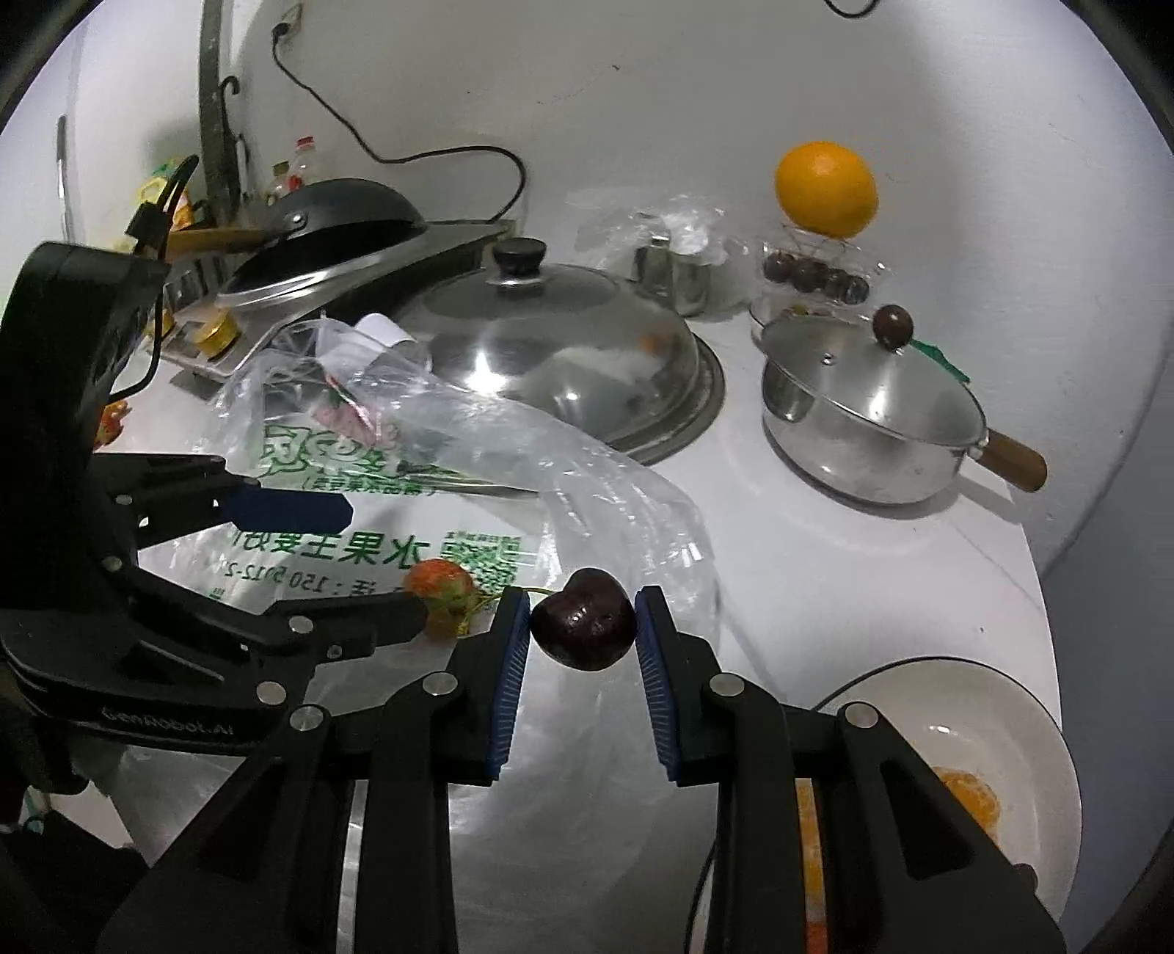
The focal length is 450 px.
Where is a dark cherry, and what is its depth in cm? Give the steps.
Pixel: (582, 621)
Edge pixels: (549, 657), (625, 591)
Span in the image = sqrt((625 - 549)^2 + (657 - 591)^2) = 101 px
True span: about 2.7 cm
Depth = focal length * true span / span in the image = 450 * 2.7 / 101 = 12.0 cm
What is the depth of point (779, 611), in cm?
18.9
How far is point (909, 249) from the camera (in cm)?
36.0
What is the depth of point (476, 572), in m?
0.208
